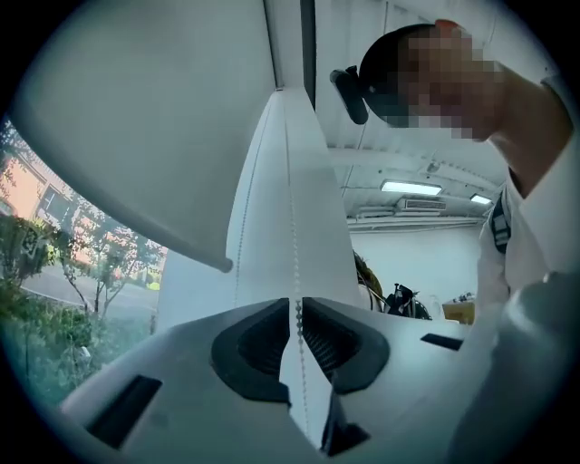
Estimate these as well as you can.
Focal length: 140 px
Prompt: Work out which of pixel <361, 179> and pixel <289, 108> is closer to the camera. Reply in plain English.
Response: That's pixel <289, 108>.

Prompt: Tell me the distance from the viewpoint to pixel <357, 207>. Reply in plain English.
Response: I'd say 244.3cm.

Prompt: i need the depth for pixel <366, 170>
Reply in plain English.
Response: Around 165.7cm.

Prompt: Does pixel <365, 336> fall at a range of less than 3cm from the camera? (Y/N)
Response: N.

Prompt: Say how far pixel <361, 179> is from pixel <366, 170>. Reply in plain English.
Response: Close to 17.5cm.

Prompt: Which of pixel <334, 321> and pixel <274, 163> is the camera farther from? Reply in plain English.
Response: Pixel <274, 163>.

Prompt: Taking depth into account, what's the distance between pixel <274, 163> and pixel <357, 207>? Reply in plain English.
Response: About 252.9cm, straight-line.

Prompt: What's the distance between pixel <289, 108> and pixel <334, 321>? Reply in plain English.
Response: 68.8cm

